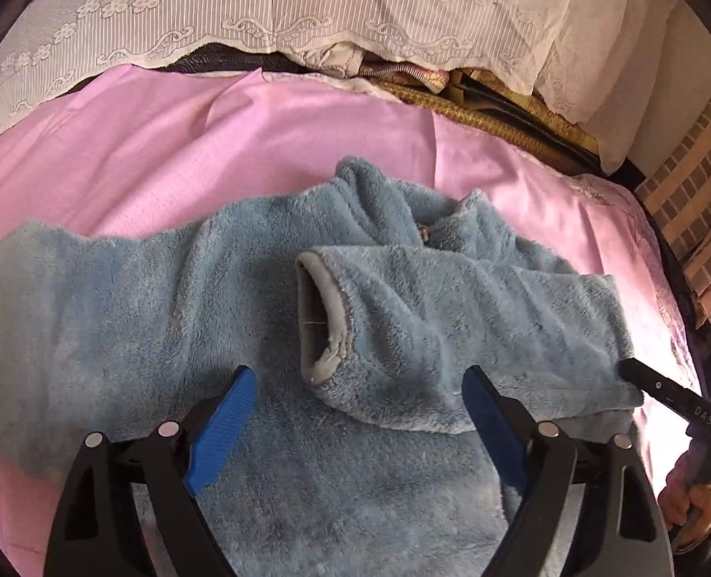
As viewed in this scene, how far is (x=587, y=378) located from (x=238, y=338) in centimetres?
21.5

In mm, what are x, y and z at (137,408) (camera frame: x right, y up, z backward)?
(-82, -44, -80)

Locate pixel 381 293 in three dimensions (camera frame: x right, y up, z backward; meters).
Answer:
(0.011, -0.002, -0.127)

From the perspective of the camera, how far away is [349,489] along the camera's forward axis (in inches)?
3.61

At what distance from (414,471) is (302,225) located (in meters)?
0.137

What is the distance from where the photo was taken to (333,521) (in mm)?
83

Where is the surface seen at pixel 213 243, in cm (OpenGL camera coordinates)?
(-7.2, 2.3, -13.5)

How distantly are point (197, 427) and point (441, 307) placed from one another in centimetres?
11.2

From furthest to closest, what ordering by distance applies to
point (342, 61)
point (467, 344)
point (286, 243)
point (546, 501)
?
point (342, 61) > point (286, 243) > point (467, 344) > point (546, 501)

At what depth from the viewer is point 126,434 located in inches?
2.84

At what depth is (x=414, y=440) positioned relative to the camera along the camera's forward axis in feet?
0.351

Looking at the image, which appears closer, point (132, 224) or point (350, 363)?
point (350, 363)

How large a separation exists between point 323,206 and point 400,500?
15.6 cm

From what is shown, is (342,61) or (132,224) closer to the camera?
(132,224)

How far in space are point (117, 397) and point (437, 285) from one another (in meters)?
0.151

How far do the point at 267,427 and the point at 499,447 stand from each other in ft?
0.270

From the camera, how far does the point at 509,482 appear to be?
0.060 meters

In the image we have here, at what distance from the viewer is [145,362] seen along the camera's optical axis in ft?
0.300

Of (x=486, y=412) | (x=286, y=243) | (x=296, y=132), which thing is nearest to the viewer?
(x=486, y=412)

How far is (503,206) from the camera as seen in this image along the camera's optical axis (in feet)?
0.882

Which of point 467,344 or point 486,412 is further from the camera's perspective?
point 467,344

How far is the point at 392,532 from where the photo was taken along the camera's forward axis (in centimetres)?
8.5

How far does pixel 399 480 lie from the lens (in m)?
0.099
